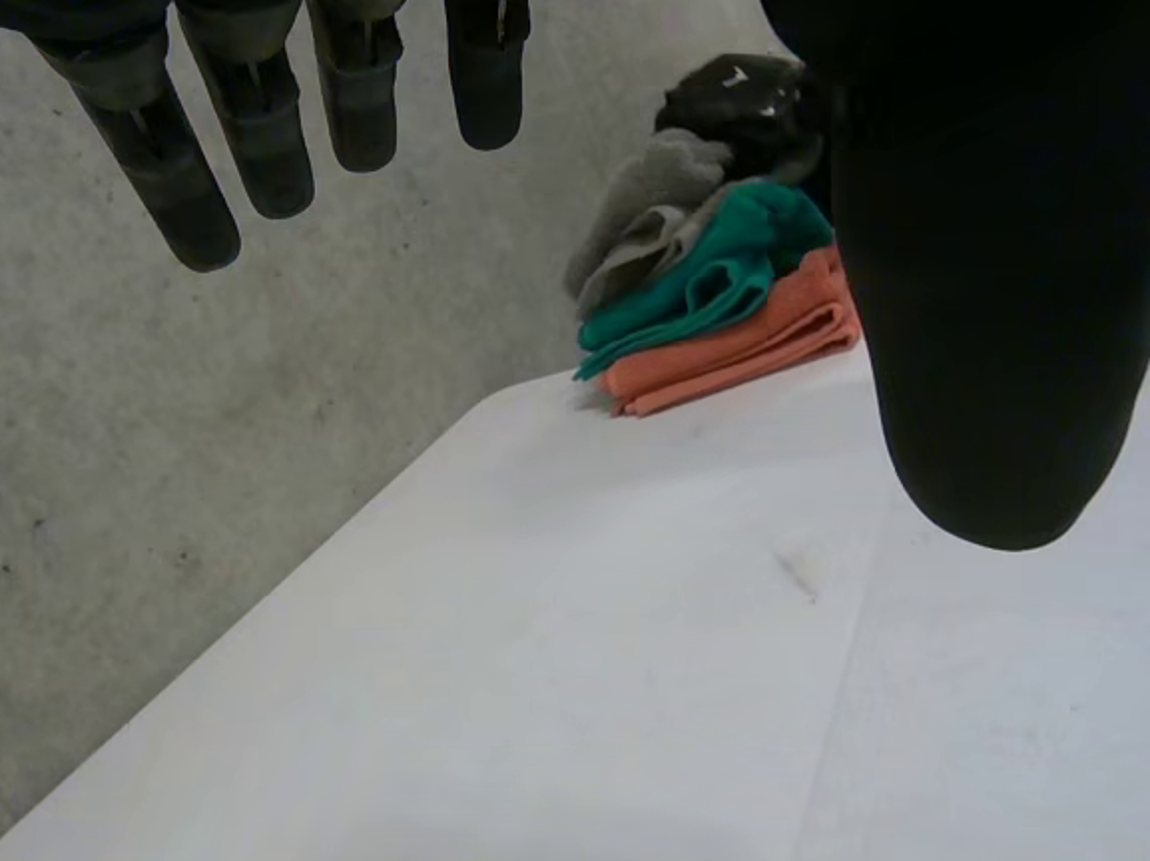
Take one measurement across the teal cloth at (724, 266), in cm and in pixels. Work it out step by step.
Real size ≈ 18.0 cm
Endpoints: (629, 352), (804, 195)
Size in the image = √((804 − 629)² + (352 − 195)²) = 235 px
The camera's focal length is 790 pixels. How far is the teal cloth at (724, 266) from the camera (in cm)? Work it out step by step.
Distance = focal length × real size / size in the image = 790 × 18.0 / 235 = 60.5 cm
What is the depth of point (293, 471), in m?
0.77
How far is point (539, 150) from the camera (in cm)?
117.6
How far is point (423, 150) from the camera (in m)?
0.98
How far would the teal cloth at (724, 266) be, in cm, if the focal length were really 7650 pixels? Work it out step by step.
Distance = focal length × real size / size in the image = 7650 × 18.0 / 235 = 586.0 cm
